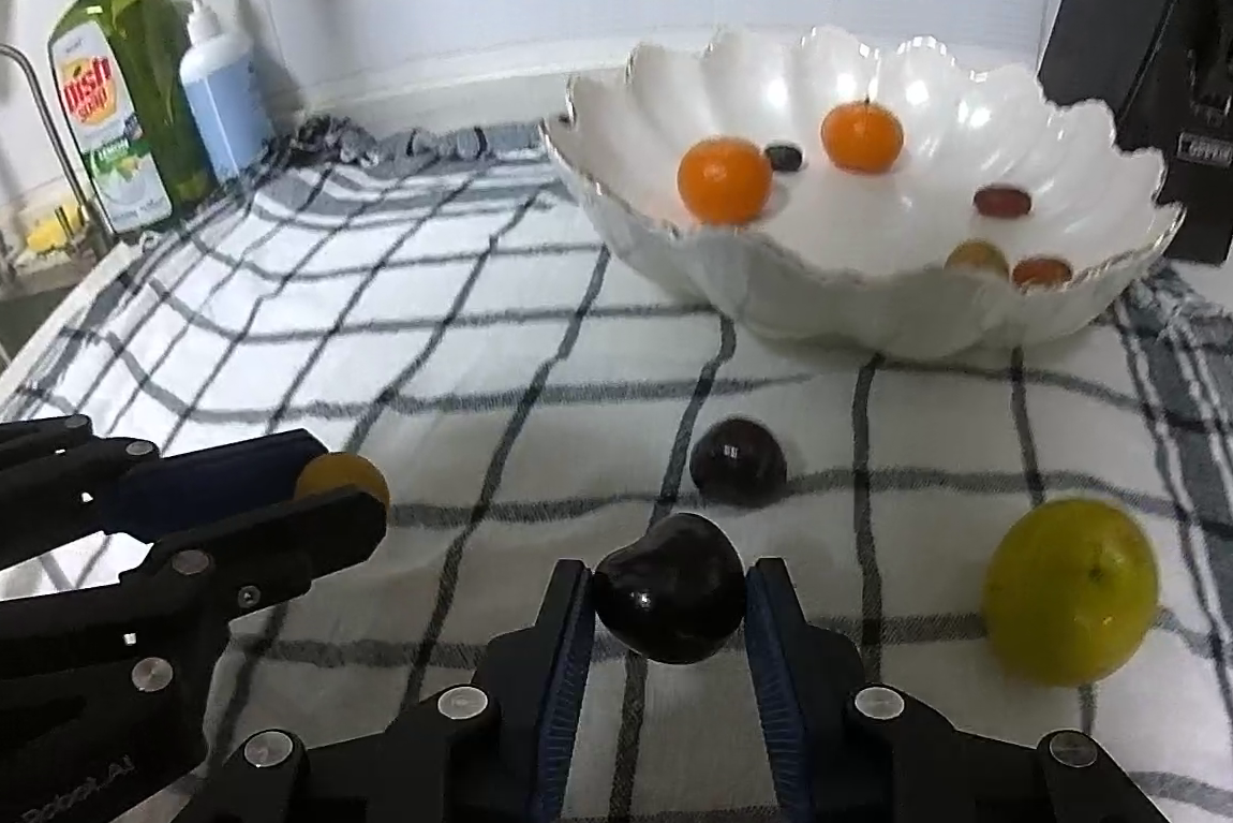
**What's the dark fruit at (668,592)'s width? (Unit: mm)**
About 28 mm, judging by the image.

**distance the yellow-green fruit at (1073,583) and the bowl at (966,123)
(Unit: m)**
Just about 0.297 m.

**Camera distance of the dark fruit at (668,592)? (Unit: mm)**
I'd estimate 114 mm.

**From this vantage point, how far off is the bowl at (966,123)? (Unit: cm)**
Looks like 33.1 cm.

